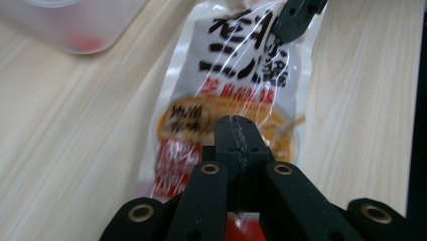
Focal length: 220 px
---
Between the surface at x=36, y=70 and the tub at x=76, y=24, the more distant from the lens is the surface at x=36, y=70.
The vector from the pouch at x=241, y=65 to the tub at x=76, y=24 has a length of 9 centimetres.
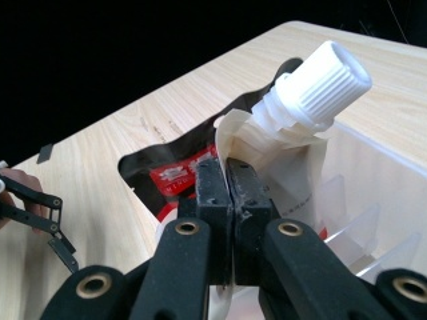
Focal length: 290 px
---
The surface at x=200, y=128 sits 15 centimetres from the camera.
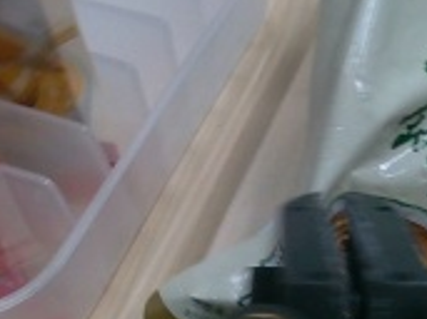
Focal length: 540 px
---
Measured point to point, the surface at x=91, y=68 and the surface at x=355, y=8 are 9 centimetres apart.
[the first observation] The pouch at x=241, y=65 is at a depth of 12 centimetres.
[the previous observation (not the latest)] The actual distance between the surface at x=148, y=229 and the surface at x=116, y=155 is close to 15 centimetres.
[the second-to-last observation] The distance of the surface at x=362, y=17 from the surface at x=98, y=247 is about 140 centimetres.
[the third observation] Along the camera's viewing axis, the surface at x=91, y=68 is 18 centimetres out.
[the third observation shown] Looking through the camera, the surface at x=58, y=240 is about 17 centimetres away.
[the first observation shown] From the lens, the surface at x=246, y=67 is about 12 centimetres away.
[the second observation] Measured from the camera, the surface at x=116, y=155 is 40 centimetres away.
